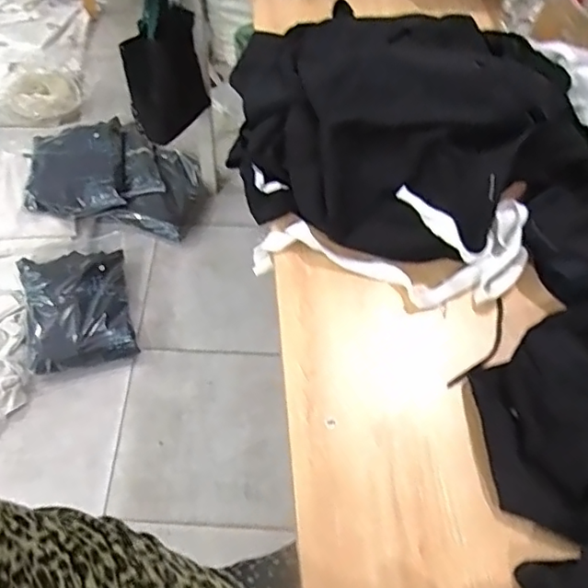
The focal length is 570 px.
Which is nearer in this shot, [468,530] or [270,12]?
[468,530]

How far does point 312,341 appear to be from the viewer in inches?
22.45

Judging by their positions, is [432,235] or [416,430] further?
[432,235]

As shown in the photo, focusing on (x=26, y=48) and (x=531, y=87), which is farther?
(x=26, y=48)

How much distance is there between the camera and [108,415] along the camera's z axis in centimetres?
128.7

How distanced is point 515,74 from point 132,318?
3.273 ft

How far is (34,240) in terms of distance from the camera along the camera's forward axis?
142.0 centimetres

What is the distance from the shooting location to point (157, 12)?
1156 millimetres

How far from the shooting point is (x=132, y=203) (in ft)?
4.942

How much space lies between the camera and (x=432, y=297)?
0.606 m

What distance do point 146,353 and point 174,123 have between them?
1.785ft

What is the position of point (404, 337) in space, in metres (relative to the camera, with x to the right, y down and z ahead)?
(0.109, 0.043, 0.586)

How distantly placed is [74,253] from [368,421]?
1.117 meters

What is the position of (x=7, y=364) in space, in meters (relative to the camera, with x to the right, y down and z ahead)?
(-0.665, 0.164, 1.279)

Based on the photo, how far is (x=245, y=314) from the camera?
1.428 metres

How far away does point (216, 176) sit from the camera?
1630 mm

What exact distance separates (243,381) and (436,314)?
79.4cm

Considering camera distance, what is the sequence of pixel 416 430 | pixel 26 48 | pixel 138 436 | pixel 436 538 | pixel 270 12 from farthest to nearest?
pixel 26 48
pixel 138 436
pixel 270 12
pixel 416 430
pixel 436 538

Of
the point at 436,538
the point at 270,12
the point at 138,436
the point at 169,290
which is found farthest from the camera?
the point at 169,290

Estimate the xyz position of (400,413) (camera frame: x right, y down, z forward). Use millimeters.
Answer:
(97, 110, 539)

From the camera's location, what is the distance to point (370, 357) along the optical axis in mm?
569

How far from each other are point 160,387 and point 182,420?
9.9 centimetres

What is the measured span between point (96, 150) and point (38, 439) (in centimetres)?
76.5
